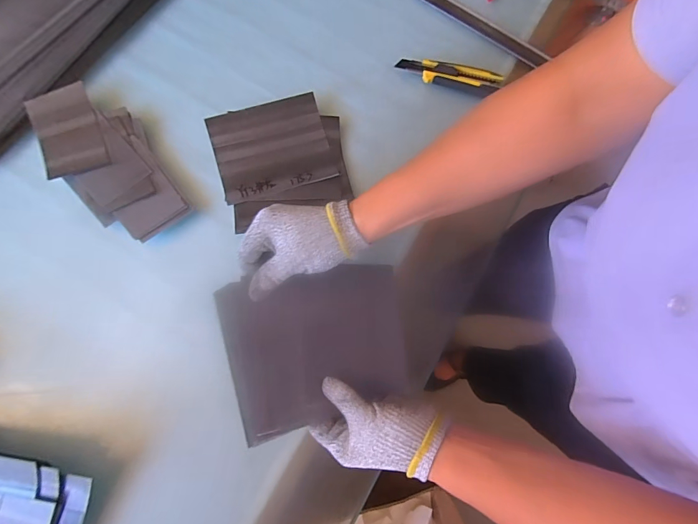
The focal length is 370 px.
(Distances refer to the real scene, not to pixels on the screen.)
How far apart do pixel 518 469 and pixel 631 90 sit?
0.994ft

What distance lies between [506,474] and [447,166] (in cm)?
26.1

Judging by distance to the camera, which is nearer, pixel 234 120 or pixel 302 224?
pixel 302 224

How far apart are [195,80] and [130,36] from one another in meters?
0.115

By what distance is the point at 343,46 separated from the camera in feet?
1.769

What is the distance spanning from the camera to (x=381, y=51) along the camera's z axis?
537mm

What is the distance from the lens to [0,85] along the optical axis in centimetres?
48.9

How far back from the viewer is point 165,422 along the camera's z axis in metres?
0.409

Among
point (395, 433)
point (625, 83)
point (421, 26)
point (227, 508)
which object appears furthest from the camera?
point (421, 26)

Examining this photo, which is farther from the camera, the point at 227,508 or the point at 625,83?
the point at 227,508

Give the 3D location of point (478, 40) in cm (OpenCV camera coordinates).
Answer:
(19.5, -33.3, 55.2)

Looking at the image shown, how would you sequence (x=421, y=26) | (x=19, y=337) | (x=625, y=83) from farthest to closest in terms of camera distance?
(x=421, y=26)
(x=19, y=337)
(x=625, y=83)

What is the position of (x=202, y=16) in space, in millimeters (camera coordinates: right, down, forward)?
(-217, -364, 543)

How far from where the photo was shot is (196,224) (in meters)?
0.451

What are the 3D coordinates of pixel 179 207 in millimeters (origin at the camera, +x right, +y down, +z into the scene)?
(-205, -66, 444)

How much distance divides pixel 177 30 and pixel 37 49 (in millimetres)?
185

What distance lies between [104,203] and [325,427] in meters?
0.372

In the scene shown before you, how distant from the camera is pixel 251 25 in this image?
0.539 m

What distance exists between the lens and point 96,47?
1.690 ft

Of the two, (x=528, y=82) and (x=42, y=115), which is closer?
(x=528, y=82)

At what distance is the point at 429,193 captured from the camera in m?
0.323

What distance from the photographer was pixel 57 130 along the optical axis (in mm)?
467

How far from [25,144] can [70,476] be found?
40.6cm
